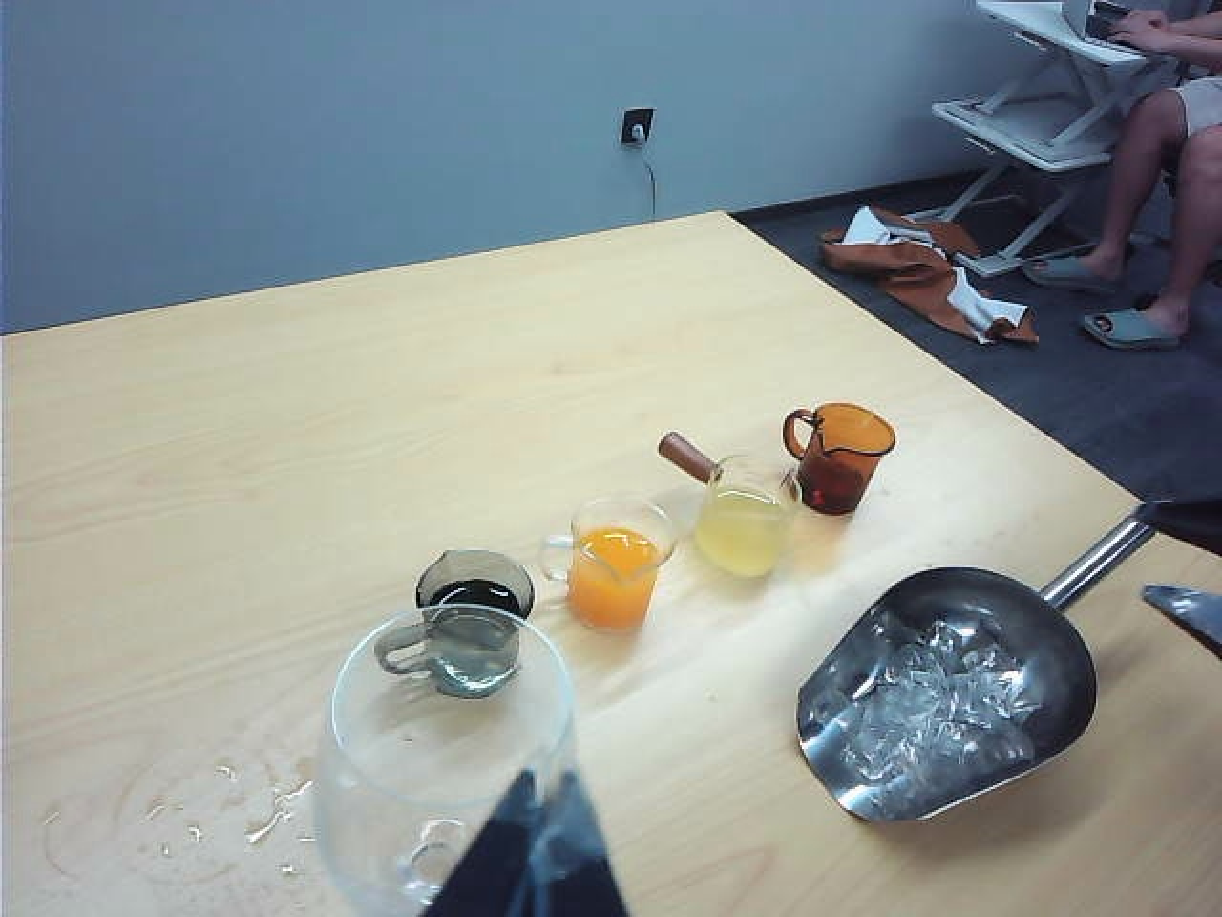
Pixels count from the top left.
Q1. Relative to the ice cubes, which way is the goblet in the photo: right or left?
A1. Left.

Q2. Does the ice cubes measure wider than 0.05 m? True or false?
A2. True.

